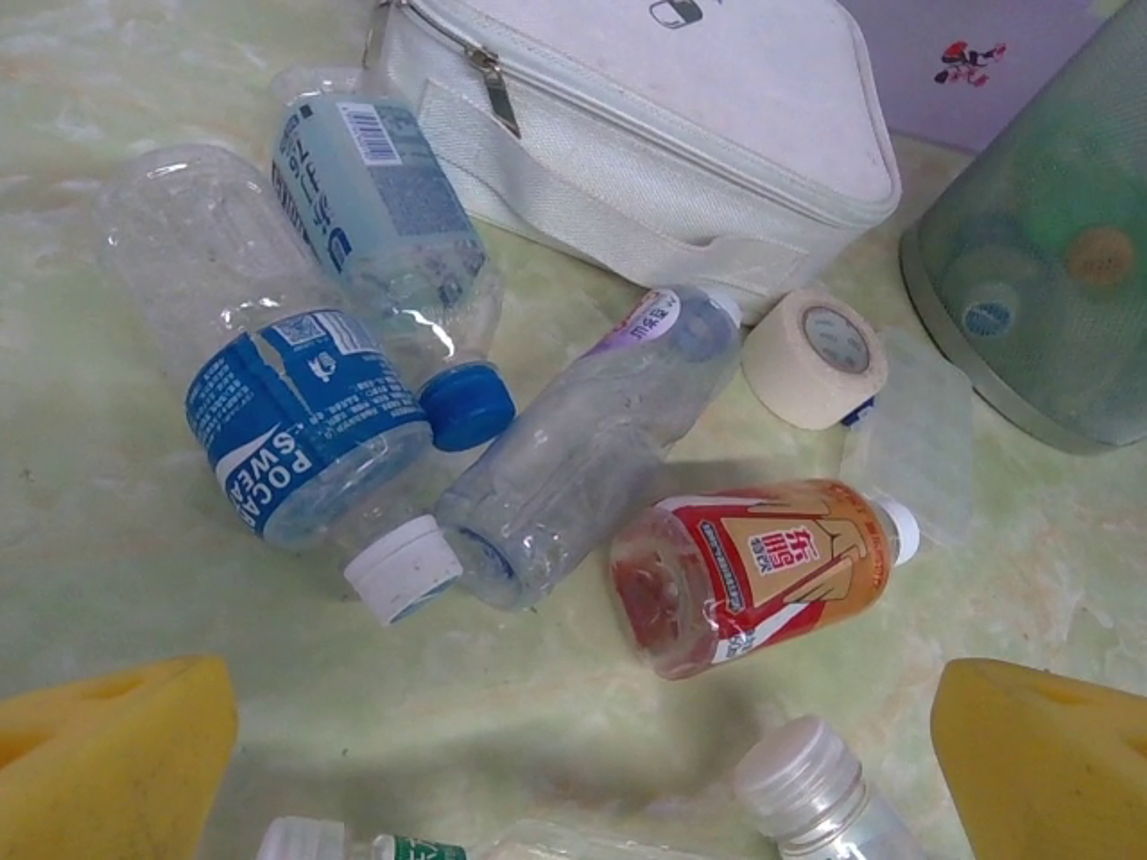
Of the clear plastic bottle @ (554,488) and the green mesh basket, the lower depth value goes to the clear plastic bottle.
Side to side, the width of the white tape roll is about 6.4 cm.
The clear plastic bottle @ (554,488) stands 5.4 cm high.
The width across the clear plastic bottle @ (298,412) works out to 5.6 cm.
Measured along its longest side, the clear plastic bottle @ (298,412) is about 12.8 cm.
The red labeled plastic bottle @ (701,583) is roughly 5.3 cm across.
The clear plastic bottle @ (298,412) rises 6.5 cm from the table.
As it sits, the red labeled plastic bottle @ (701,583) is 5.8 cm tall.
